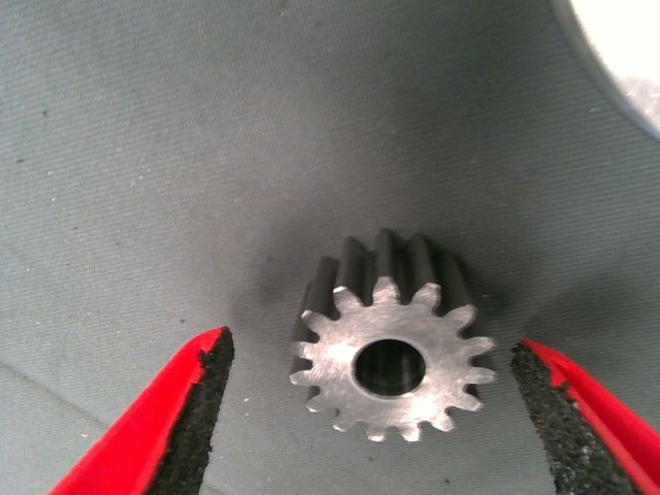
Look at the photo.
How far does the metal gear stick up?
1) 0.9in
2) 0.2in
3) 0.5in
1

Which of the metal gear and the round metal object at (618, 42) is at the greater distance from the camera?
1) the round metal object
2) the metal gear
2

